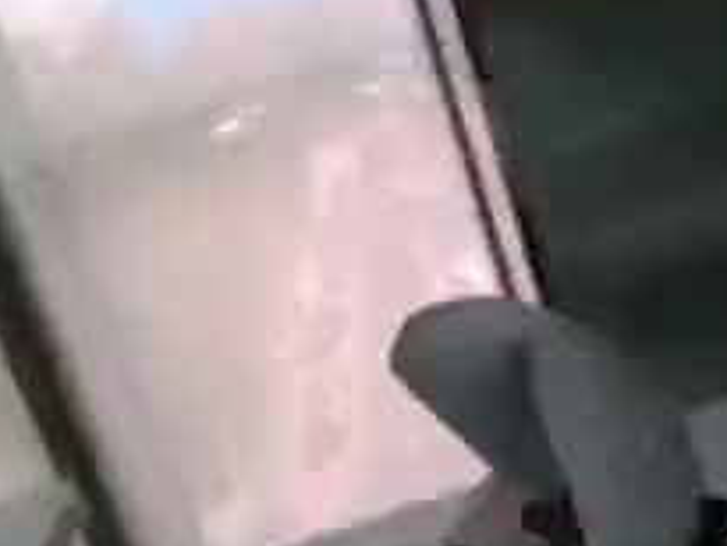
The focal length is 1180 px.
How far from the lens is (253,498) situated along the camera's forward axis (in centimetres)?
186.2

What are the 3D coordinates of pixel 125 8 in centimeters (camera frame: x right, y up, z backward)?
(-31.8, 36.4, -166.4)

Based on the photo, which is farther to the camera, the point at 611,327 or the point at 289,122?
the point at 289,122

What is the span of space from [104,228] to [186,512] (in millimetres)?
457

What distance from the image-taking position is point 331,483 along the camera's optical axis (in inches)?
72.76

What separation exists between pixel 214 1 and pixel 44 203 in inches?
14.96

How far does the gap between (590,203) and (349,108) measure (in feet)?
1.72

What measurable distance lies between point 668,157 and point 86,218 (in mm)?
859

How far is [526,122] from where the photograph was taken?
1.48 metres

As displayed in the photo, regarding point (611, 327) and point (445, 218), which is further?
point (445, 218)

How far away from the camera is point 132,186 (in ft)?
5.69

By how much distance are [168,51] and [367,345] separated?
0.51m

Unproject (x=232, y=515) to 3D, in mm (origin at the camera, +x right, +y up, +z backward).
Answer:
(-193, -373, -1872)

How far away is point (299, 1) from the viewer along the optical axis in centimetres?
164.3

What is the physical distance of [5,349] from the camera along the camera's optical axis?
5.878 ft

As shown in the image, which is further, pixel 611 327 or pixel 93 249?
pixel 93 249

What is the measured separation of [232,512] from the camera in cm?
187.0

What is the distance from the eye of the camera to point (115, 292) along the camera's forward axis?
5.841ft

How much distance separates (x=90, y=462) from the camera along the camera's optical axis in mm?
1844

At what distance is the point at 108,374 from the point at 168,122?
15.36 inches

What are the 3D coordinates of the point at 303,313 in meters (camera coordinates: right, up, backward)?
(-0.082, -0.059, -1.773)
